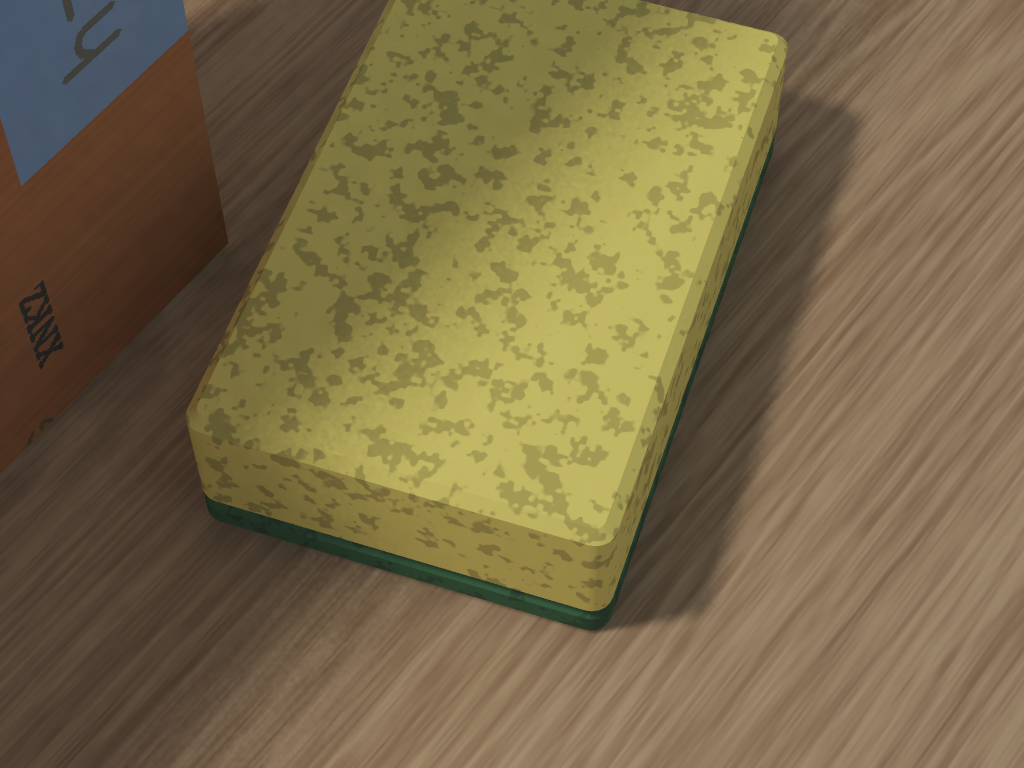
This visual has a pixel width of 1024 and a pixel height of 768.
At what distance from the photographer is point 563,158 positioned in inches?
15.21

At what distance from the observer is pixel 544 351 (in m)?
0.364

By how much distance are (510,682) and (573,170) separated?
89 mm

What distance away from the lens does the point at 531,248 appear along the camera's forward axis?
1.233 ft

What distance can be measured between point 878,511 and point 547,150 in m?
0.086

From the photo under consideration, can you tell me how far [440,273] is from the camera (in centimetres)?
37.3

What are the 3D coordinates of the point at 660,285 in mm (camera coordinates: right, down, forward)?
(25, -17, 371)

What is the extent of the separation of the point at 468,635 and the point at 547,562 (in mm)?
25

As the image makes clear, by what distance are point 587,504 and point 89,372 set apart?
0.102m

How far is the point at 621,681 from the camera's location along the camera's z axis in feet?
1.203

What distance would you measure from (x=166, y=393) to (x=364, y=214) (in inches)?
2.03

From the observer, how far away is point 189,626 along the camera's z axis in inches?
14.67

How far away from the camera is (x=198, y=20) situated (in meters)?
0.448

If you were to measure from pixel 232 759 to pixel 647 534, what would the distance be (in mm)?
81

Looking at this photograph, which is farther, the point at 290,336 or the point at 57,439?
the point at 57,439

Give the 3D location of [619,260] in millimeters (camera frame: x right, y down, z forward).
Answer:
(18, -21, 374)

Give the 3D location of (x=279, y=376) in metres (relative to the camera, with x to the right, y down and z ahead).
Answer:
(-0.038, -0.001, 0.362)

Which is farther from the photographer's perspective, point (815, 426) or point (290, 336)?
point (815, 426)

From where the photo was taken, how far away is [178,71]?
371 mm

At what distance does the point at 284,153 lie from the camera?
1.406ft
